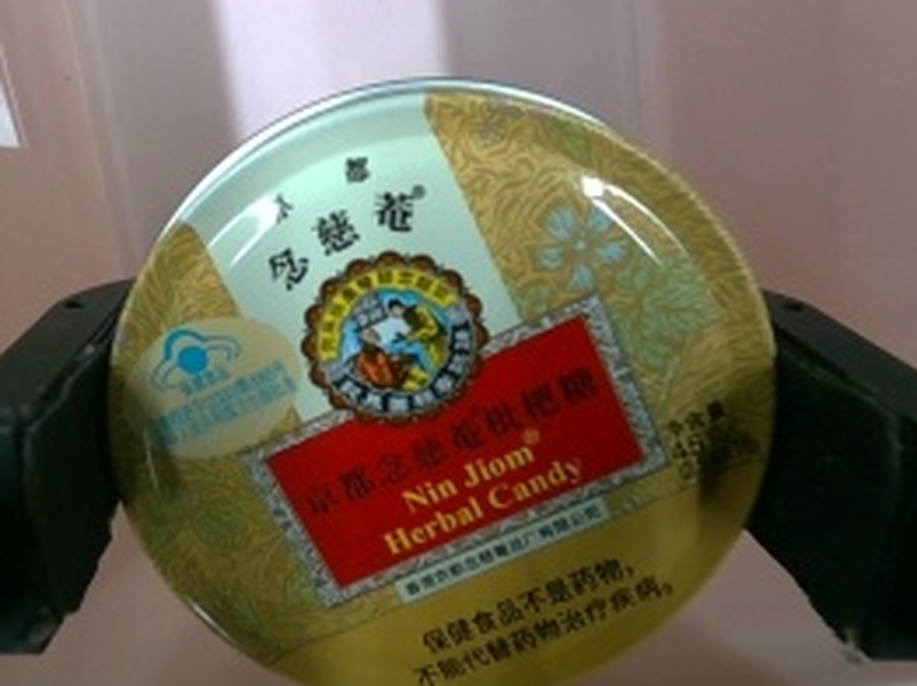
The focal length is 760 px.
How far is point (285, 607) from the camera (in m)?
0.07
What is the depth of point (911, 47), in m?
0.20
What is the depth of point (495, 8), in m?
0.20
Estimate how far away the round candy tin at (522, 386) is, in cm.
7.2
